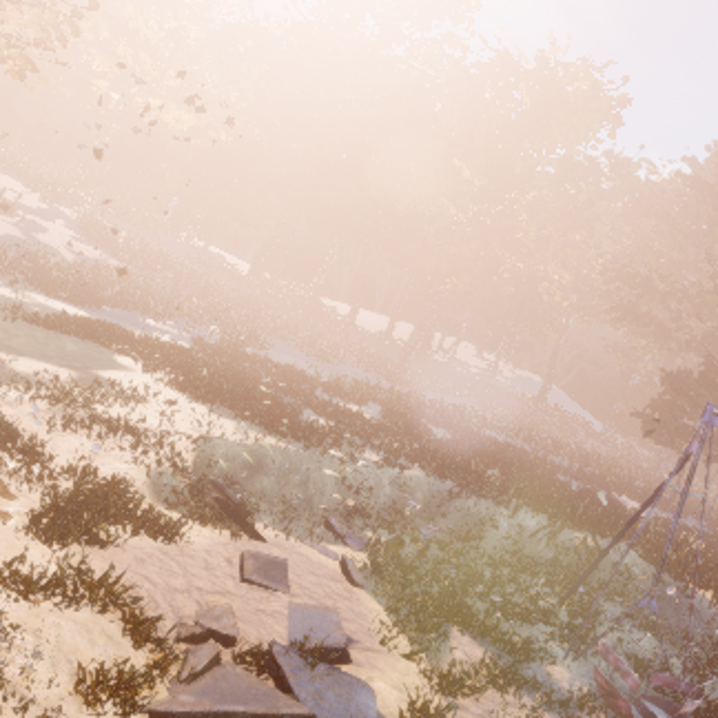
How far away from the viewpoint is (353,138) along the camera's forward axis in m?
61.6

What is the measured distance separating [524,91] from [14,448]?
60.8 m

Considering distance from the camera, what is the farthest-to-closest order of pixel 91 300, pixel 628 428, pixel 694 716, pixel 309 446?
pixel 628 428, pixel 91 300, pixel 309 446, pixel 694 716

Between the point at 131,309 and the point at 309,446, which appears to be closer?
the point at 309,446

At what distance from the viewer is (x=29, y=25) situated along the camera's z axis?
101ft

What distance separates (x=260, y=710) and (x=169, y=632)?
191 centimetres

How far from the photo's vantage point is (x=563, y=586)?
68.9 ft

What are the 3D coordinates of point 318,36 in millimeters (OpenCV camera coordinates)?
(-3417, -27867, 58532)

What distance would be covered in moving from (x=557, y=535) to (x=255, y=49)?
56.9 meters

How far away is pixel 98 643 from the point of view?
33.0 ft

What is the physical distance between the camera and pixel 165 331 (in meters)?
36.9

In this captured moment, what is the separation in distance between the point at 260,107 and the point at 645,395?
4383 centimetres

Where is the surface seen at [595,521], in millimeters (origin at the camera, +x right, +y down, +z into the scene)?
(8483, 5642, 25366)

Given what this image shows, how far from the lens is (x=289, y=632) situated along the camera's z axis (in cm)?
1264

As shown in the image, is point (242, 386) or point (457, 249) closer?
point (242, 386)

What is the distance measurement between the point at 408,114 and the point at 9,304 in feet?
148

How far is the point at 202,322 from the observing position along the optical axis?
1807 inches

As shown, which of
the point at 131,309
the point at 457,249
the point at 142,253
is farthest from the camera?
the point at 457,249

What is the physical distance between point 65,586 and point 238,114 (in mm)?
55425

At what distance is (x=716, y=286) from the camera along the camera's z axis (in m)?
44.3

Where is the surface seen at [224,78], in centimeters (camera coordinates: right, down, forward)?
(-1125, -2412, 5934)

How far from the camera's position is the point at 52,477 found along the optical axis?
14.7 metres

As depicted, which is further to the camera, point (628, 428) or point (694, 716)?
point (628, 428)
